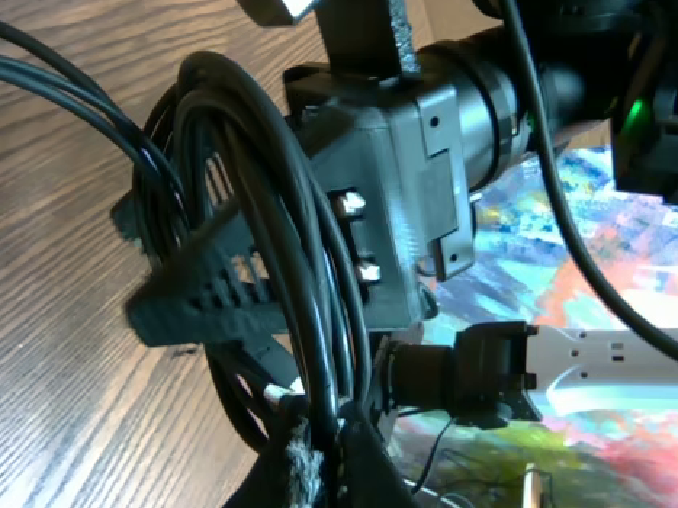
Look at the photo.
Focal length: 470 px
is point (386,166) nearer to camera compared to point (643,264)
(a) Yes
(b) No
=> a
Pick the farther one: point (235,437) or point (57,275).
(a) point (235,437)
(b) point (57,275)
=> a
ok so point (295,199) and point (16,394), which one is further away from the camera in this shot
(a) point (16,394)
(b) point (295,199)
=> a
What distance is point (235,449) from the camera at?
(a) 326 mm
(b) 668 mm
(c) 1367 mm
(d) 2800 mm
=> a
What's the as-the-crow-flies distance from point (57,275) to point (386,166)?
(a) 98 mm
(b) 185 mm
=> b
